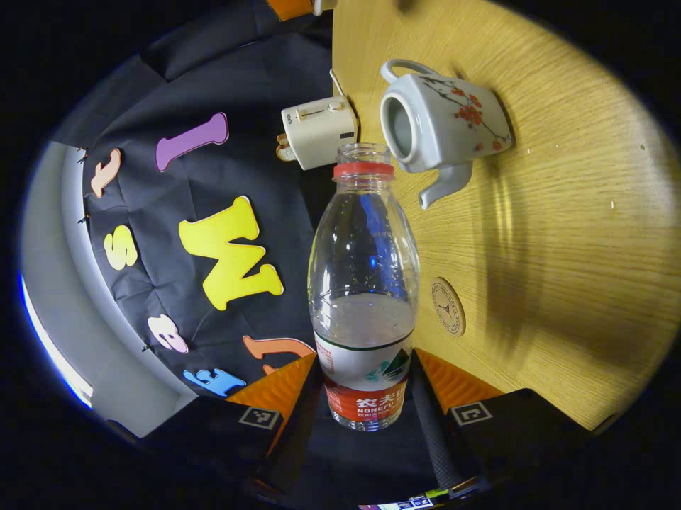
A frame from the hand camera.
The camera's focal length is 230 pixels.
The range from the camera to the spot at 299,273 is 63.8 centimeters.
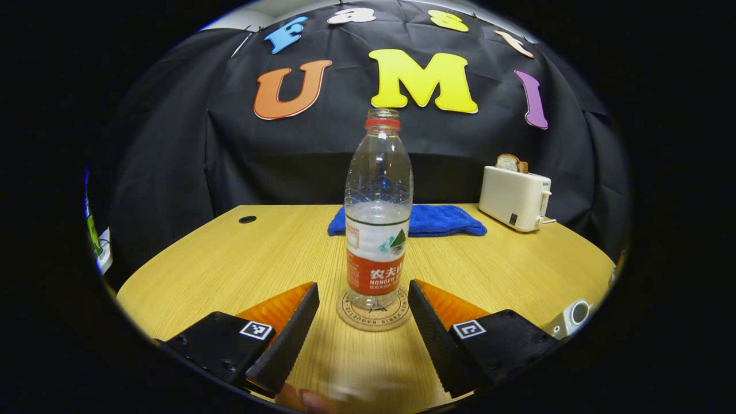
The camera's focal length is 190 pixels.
The range from the camera to the round coaster @ 352,318 is 14.7 centimeters.
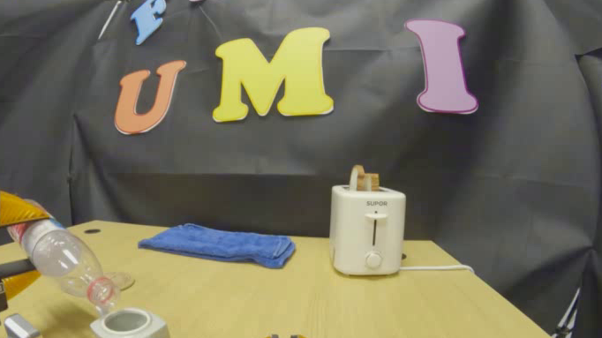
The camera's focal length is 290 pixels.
The range from the camera to the spot at 312,140 is 69.8 centimeters.
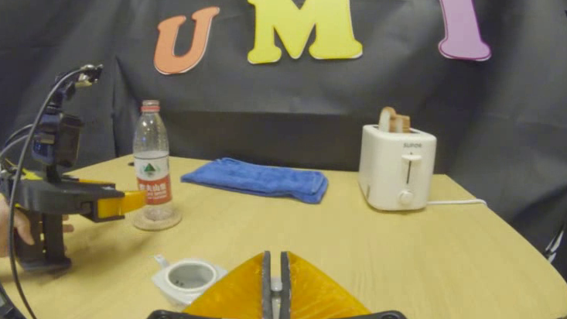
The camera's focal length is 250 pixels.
The range from the camera to the bottle @ 152,167 is 36.1 centimeters.
